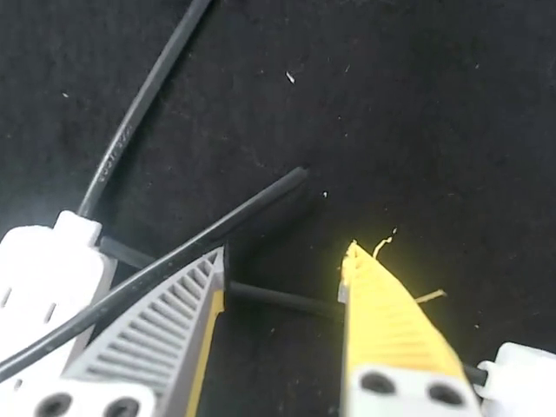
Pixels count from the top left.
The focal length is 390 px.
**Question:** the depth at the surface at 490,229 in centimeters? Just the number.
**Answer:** 14.3

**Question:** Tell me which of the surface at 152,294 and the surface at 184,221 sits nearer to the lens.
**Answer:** surface at 152,294

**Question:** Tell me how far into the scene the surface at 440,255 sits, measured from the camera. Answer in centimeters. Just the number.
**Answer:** 14.1

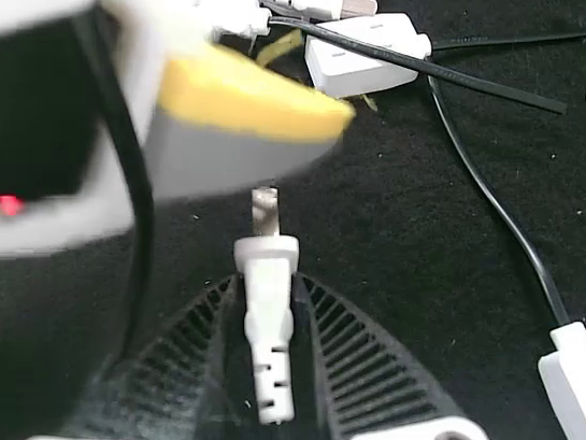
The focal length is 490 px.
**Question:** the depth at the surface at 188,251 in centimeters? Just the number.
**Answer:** 19.7

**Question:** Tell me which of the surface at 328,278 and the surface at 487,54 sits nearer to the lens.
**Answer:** surface at 328,278

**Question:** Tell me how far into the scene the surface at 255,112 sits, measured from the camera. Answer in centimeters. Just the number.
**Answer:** 8.5

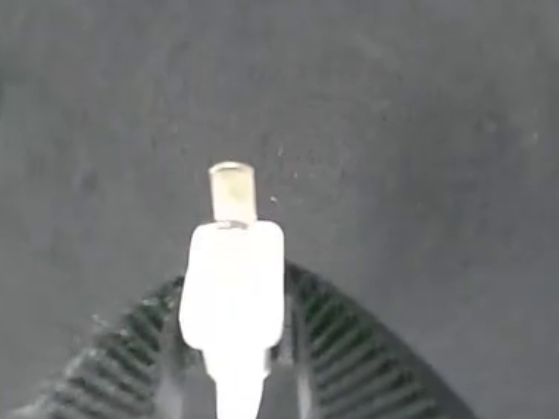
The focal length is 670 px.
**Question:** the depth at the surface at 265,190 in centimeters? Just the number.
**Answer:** 17.1

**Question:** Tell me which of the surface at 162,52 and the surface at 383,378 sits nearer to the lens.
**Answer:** surface at 383,378

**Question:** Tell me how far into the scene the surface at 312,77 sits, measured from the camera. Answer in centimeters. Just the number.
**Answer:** 16.1

